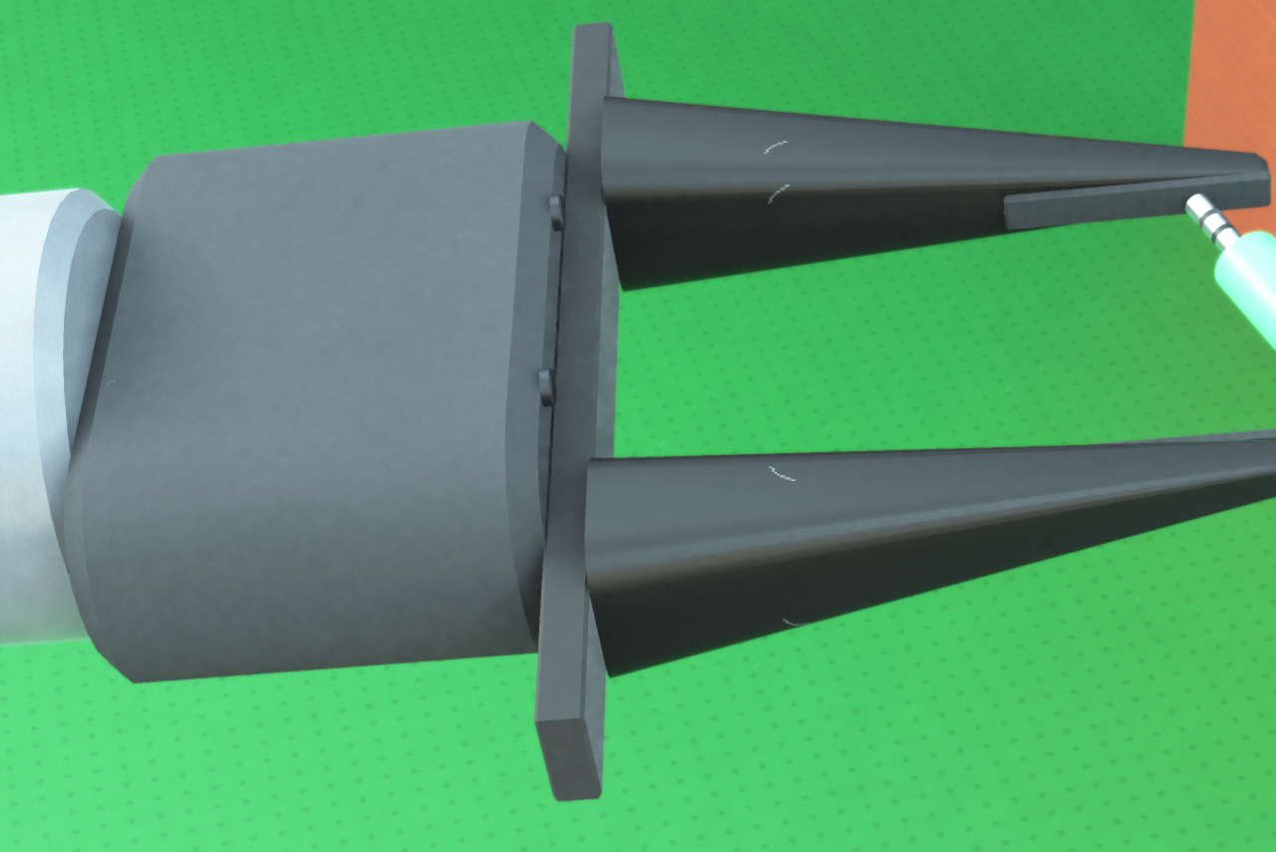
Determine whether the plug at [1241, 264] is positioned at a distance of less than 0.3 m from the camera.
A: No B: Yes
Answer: A
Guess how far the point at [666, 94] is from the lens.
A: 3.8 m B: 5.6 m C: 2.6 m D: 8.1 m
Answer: C
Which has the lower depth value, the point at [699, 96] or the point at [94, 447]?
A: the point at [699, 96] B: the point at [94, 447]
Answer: B
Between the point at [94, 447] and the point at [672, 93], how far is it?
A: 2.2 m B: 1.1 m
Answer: A
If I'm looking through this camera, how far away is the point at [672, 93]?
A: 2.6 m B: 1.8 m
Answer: A
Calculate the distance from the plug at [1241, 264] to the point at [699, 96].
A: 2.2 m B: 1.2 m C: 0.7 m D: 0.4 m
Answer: A
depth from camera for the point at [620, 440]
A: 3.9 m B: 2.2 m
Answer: B
